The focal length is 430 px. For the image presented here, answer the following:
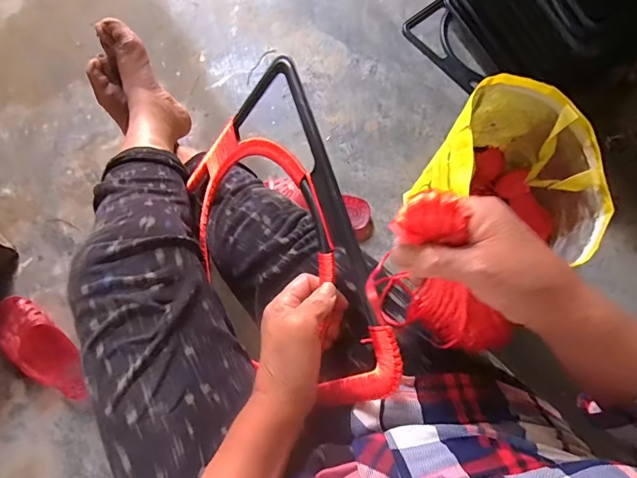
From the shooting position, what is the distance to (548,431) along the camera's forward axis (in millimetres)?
352

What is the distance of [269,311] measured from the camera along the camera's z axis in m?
0.374

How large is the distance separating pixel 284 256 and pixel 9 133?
745mm

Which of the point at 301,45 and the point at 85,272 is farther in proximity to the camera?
the point at 301,45

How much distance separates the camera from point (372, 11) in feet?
3.183

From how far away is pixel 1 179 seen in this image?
0.833 m

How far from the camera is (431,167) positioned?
69.7 cm

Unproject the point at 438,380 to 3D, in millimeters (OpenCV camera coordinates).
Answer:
(101, 120, 369)

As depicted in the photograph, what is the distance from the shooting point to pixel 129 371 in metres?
0.358

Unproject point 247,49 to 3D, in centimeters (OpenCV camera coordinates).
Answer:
(-15.7, -41.8, 93.5)

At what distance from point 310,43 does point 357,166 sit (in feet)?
0.963

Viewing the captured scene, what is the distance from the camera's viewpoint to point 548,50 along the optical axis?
75.5 centimetres

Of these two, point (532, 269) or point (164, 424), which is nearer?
point (532, 269)

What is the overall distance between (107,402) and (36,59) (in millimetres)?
858

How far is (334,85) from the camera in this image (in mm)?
895

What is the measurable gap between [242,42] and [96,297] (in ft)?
2.439

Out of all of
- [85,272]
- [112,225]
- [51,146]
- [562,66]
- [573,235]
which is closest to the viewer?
[85,272]

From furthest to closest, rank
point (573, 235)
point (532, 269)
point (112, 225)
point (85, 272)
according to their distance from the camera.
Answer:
point (573, 235)
point (112, 225)
point (85, 272)
point (532, 269)

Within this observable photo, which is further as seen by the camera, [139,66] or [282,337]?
[139,66]

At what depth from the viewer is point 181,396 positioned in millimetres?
360

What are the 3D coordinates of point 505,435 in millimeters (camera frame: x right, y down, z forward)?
(145, 153, 339)

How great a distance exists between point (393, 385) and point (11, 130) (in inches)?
36.25

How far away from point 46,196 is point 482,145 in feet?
2.743
